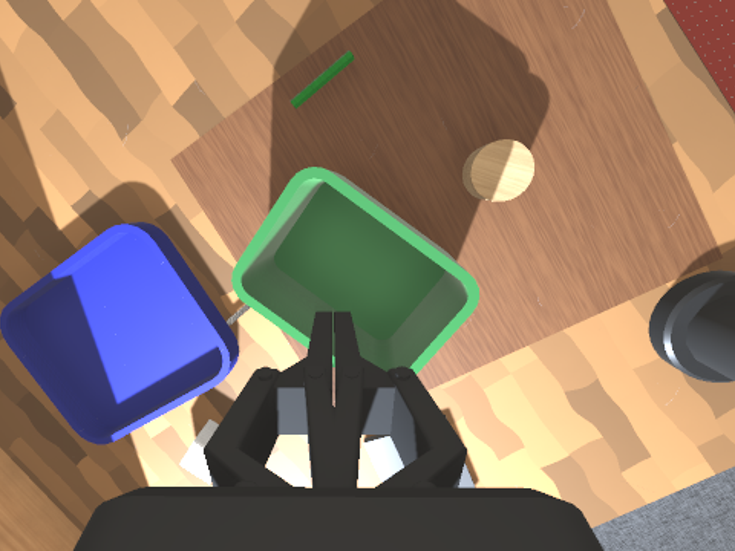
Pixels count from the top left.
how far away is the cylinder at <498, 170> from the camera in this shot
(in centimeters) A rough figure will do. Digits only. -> 29
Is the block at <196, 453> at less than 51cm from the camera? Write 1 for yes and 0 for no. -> 1
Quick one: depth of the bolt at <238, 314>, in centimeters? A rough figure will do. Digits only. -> 34
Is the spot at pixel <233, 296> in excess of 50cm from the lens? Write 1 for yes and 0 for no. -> 0
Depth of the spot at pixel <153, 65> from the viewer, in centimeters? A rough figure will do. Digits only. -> 30
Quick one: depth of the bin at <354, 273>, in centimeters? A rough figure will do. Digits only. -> 34
